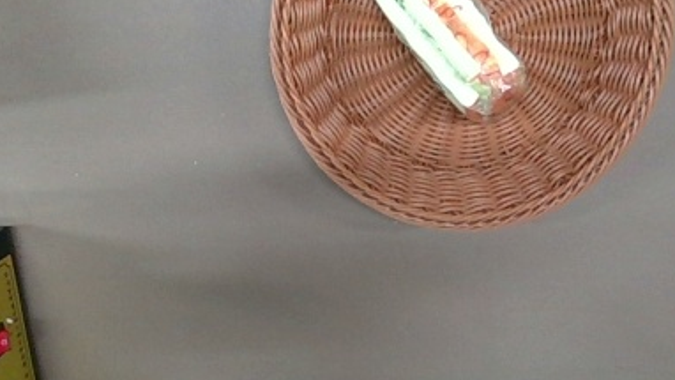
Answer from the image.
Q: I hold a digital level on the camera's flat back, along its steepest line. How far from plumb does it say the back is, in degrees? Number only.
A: 75
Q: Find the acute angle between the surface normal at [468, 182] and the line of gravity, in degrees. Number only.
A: 48
